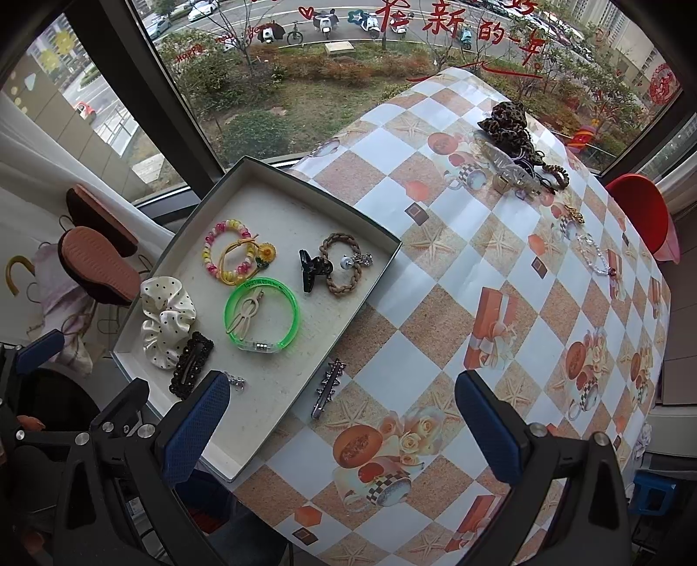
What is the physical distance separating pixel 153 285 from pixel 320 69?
6.190 feet

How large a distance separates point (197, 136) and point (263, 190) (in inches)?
18.25

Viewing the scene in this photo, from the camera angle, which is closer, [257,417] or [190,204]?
[257,417]

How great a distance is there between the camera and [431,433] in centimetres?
23.8

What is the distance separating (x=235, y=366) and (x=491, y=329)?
0.904 ft

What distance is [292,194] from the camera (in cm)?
29.1

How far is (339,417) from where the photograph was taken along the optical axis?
24.6cm

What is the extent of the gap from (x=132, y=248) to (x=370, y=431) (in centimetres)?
64.1

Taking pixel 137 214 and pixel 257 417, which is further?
pixel 137 214

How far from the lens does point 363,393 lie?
0.822ft

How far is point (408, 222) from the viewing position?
28.6cm

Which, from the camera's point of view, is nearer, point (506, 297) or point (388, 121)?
point (506, 297)

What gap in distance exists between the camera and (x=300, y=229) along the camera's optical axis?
0.281m

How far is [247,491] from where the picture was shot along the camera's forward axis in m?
0.225

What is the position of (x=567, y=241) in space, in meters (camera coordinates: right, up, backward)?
(0.332, 0.081, -0.282)

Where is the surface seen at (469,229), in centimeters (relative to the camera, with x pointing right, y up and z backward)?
(15.2, 8.1, -28.6)

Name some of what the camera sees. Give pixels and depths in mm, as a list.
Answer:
- spiked silver barrette [329,388]: 247 mm
- leopard scrunchie [508,124]: 286 mm
- checkered tabletop [514,244]: 281 mm

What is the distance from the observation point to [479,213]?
29.1 cm
